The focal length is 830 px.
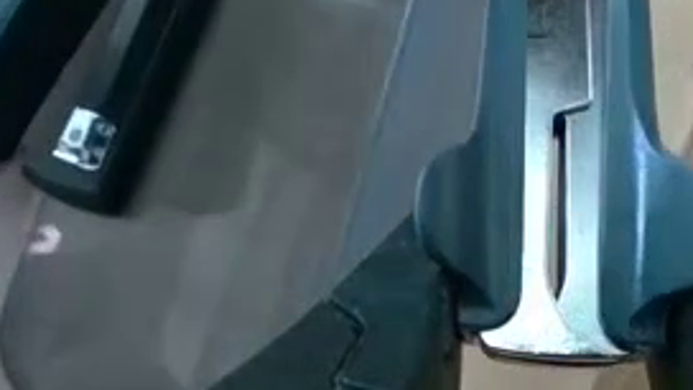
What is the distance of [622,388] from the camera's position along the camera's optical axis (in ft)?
0.545

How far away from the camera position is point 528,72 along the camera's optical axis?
9.7 cm

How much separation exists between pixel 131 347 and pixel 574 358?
15.7 cm

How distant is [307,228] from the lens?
206 millimetres

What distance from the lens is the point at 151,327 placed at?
22.0cm

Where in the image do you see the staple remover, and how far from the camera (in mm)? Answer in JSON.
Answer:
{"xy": [571, 192], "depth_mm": 90}

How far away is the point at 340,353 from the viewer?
2.68 inches

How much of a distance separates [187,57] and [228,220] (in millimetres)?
48

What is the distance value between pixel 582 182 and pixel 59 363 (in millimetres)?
177

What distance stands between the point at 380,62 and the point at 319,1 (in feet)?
0.088

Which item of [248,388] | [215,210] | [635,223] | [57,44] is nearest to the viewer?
[248,388]

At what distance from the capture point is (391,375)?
6.5 centimetres

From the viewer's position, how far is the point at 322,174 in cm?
20.7

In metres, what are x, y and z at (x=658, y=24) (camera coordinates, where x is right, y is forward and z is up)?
(0.071, 0.176, 0.038)

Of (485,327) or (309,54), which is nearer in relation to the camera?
(485,327)

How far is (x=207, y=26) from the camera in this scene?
232 mm

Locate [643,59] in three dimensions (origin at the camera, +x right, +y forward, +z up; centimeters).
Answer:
(3.5, 9.3, 1.6)
